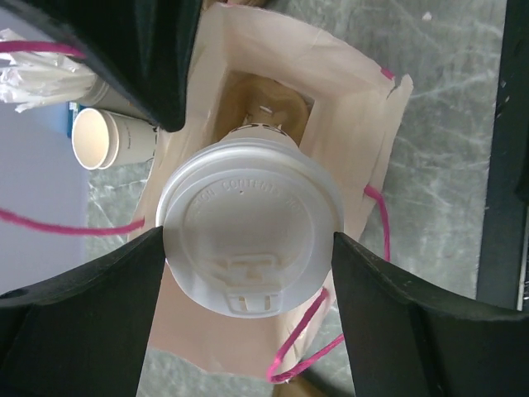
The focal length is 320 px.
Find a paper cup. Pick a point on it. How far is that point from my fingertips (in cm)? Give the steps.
Where the fingertips would meet: pixel (250, 239), depth ≈ 14.9 cm
Paper cup: pixel (107, 138), depth ≈ 45.1 cm
Forward = object depth − fingertip depth = 45.1 − 14.9 = 30.2 cm
Right of the fingertips ≈ -21.2 cm
Down from the fingertips ≈ -10.5 cm
Distance = √(forward² + right² + down²) = √(30.2² + (-21.2)² + (-10.5)²) = 38.4 cm
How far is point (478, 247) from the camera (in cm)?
34.0
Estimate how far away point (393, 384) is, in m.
0.08
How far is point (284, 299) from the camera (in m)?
0.15
